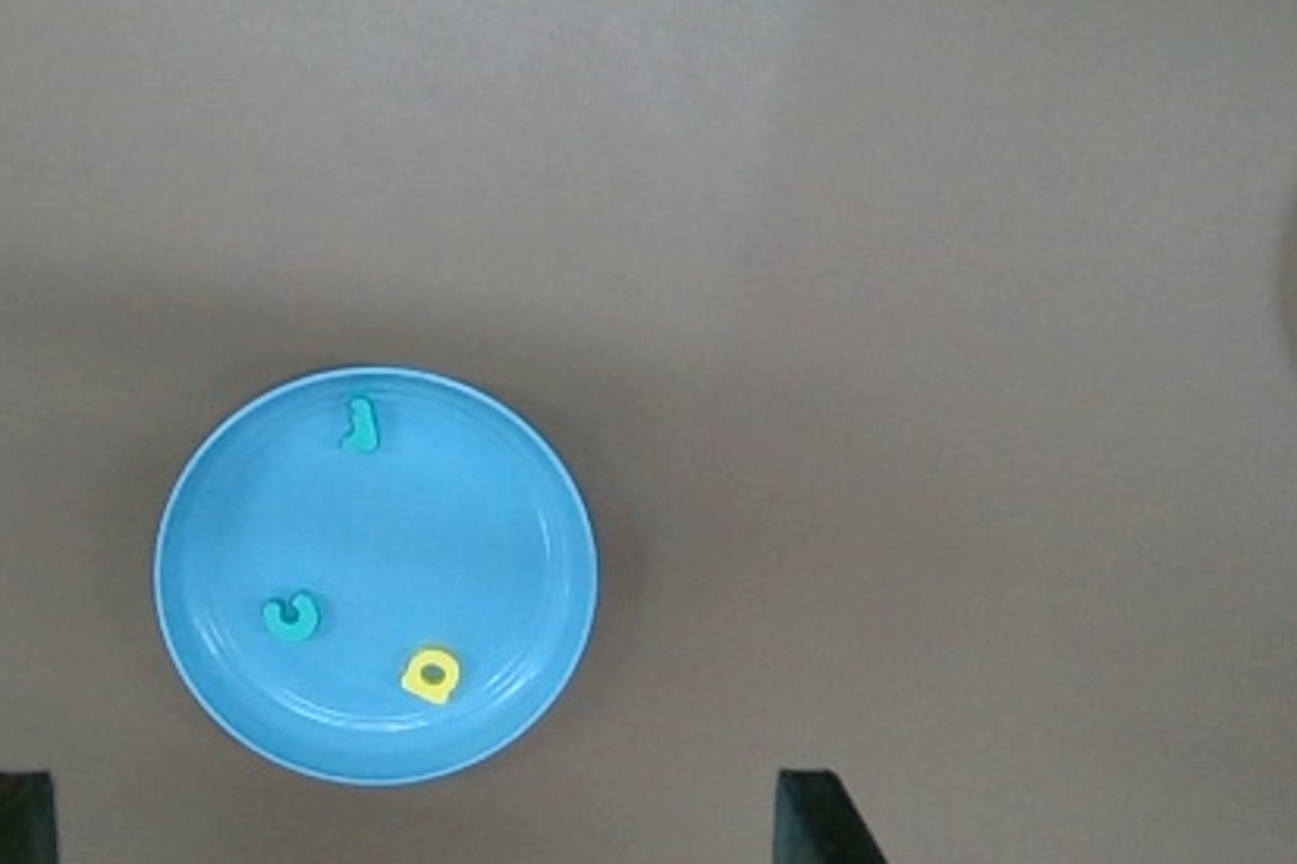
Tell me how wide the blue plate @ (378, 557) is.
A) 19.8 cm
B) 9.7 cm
A

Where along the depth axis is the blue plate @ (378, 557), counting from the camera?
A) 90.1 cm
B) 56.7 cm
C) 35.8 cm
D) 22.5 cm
B

